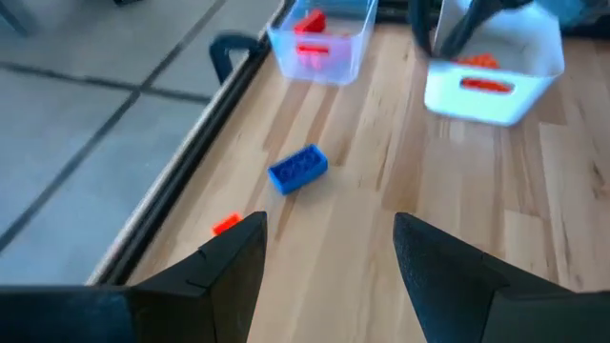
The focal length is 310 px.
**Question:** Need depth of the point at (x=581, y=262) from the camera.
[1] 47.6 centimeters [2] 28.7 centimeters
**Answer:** [2] 28.7 centimeters

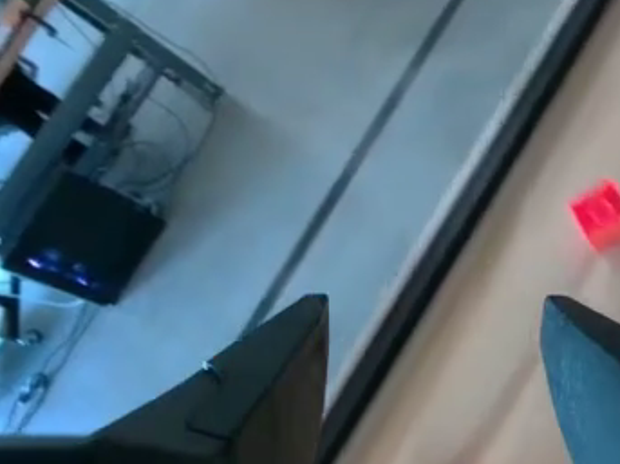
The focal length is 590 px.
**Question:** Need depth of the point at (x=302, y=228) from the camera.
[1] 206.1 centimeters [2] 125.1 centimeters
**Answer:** [1] 206.1 centimeters

